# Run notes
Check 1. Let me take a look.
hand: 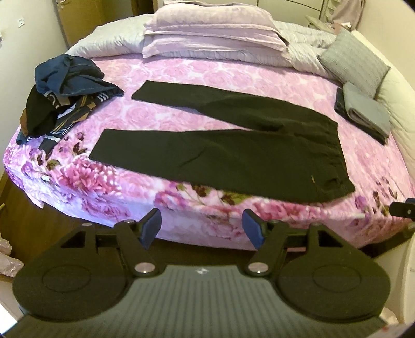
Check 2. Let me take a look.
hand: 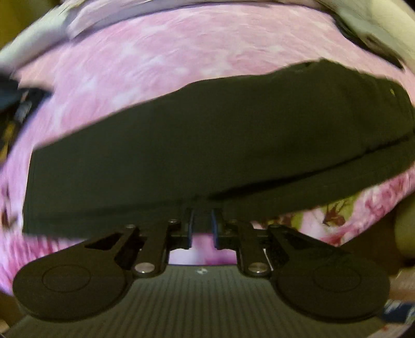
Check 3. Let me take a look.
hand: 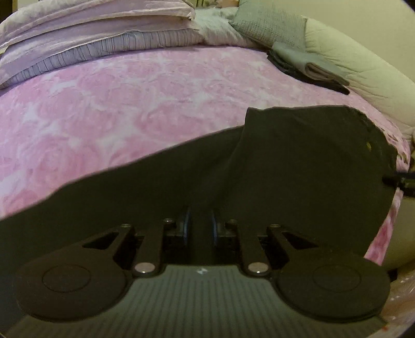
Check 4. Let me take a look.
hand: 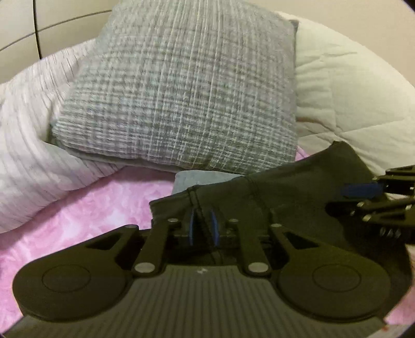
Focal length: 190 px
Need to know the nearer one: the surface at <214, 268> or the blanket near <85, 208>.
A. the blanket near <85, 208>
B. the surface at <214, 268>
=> B.
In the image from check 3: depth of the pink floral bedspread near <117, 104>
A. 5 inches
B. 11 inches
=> B.
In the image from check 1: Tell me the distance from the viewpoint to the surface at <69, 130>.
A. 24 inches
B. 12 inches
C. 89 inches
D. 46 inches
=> A.
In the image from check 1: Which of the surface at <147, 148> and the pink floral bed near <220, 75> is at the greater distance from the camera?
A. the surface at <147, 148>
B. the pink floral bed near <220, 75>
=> B.
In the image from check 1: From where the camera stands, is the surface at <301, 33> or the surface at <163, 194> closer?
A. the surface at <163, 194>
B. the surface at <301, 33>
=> A.
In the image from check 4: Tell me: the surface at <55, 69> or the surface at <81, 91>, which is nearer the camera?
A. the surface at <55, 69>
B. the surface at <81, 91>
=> B.
